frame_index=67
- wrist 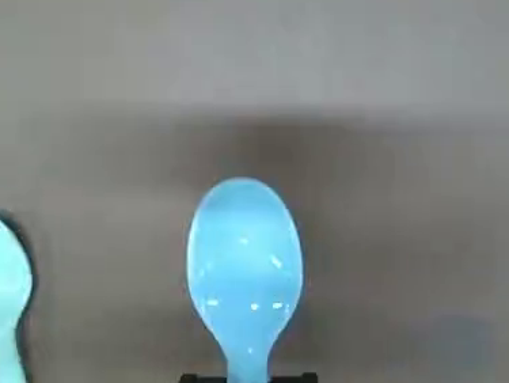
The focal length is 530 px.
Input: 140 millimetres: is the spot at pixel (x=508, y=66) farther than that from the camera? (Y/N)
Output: Y
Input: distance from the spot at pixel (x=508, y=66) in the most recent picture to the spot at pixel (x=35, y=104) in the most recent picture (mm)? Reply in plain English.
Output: distance from the spot at pixel (x=508, y=66) in the most recent picture to the spot at pixel (x=35, y=104) in the most recent picture is roughly 199 millimetres
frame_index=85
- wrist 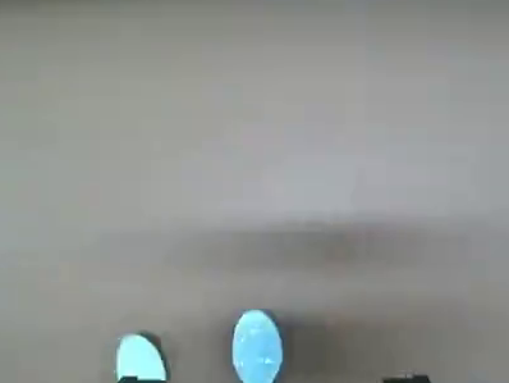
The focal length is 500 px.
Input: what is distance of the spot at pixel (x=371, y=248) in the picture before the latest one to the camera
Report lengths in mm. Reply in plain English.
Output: The spot at pixel (x=371, y=248) in the picture before the latest one appears at a camera distance of 230 millimetres.
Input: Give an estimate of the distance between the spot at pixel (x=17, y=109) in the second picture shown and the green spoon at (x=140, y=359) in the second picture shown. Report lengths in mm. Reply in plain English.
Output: The spot at pixel (x=17, y=109) in the second picture shown and the green spoon at (x=140, y=359) in the second picture shown are 193 millimetres apart.
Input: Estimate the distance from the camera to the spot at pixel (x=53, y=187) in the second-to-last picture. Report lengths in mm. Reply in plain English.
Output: The camera sees the spot at pixel (x=53, y=187) in the second-to-last picture at a depth of 237 millimetres.
